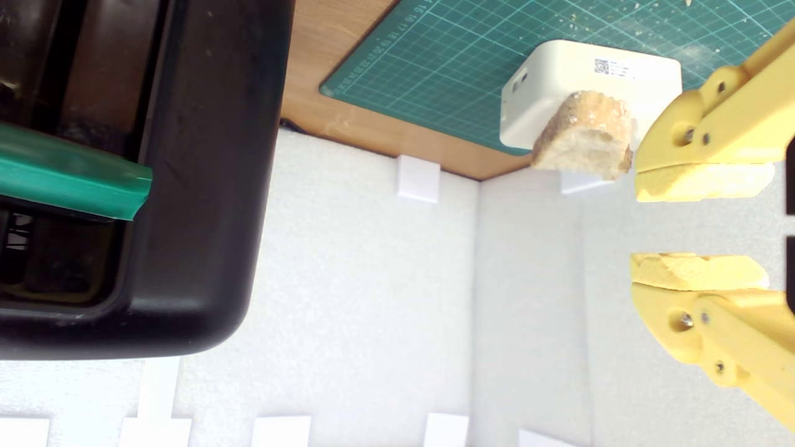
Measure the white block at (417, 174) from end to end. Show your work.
Physical span ≈ 6.3 cm
Edge pixels: (415, 199), (419, 158)
Span in pixels = √((419 - 415)² + (199 - 158)²) = 41 px
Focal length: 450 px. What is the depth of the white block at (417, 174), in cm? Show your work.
Depth = focal length × physical span / span in pixels = 450 × 6.3 / 41 = 69.1 cm
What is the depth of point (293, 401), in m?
0.602
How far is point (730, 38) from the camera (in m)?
0.367
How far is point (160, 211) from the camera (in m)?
0.198
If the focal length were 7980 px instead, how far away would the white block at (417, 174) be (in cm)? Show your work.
Depth = focal length × physical span / span in pixels = 7980 × 6.3 / 41 = 1226.2 cm
